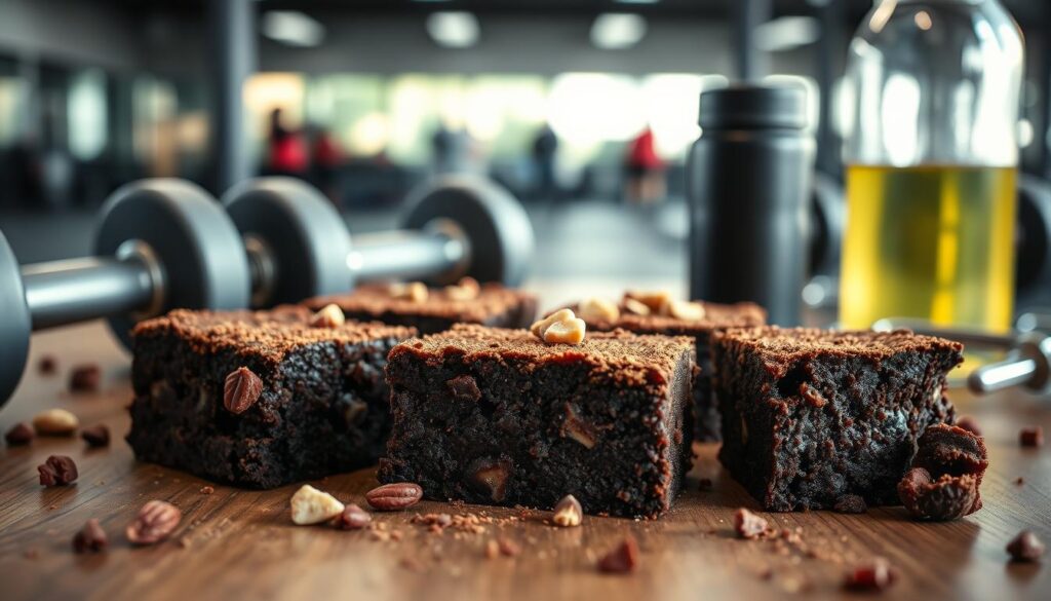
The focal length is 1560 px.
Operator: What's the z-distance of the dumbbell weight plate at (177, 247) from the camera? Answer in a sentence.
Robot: I'd say 939 mm.
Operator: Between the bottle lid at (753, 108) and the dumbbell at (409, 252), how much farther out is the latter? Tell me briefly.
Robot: Something like 183 mm.
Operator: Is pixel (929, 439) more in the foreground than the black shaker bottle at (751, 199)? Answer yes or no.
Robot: Yes
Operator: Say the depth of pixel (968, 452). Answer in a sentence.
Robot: That's 748 mm.
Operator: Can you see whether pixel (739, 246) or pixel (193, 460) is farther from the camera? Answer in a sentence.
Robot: Pixel (739, 246), it's more distant.
